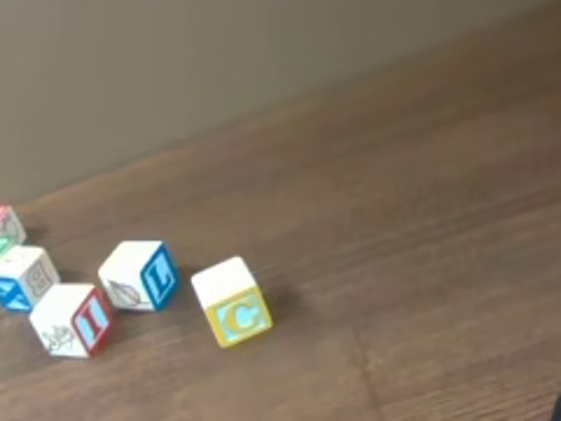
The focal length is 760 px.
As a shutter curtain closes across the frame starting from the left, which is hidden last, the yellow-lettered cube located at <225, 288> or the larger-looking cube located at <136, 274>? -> The yellow-lettered cube.
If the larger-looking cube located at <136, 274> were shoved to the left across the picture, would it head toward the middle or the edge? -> The edge.
